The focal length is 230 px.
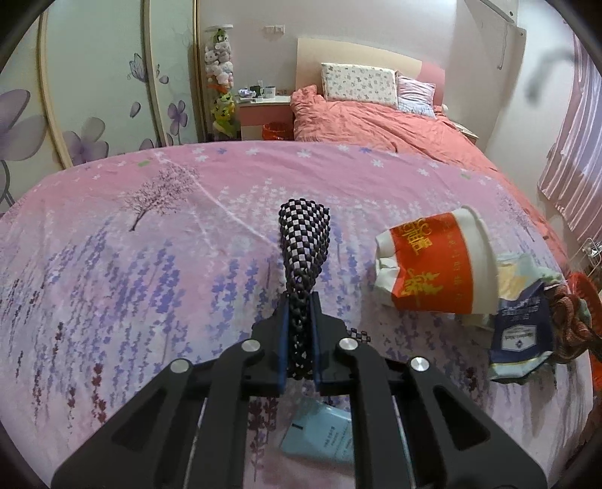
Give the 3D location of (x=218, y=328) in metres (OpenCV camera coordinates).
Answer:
(-0.056, 0.057, 0.144)

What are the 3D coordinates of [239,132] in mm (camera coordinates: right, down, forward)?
(-529, -1000, 1834)

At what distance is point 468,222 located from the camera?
0.427ft

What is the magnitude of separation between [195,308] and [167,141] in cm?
158.8

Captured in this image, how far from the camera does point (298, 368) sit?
0.10 metres

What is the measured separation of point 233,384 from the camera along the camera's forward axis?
0.06 m

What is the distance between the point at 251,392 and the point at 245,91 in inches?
80.49

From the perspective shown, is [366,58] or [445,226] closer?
[445,226]

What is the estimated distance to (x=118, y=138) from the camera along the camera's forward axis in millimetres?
789

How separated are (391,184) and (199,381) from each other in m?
0.29

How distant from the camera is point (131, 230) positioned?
0.661 ft

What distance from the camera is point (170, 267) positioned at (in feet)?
0.57

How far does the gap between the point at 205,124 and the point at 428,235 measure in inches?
92.33

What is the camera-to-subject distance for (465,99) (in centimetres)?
173.1

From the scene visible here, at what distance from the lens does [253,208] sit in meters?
0.23

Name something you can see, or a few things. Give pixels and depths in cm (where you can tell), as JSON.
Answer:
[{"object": "pink floral sheet", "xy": [151, 263], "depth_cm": 17.6}, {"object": "coral duvet", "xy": [376, 120], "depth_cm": 132.5}, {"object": "blue-and-white wrapper", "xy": [521, 338]}, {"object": "black-and-white checkered cloth", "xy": [306, 240], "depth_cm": 13.0}, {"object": "light blue packet", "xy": [320, 436], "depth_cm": 9.6}, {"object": "crumpled red-and-white paper cup", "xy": [437, 263], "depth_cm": 13.0}]

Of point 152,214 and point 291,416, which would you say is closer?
point 291,416

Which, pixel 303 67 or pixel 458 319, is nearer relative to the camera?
pixel 458 319
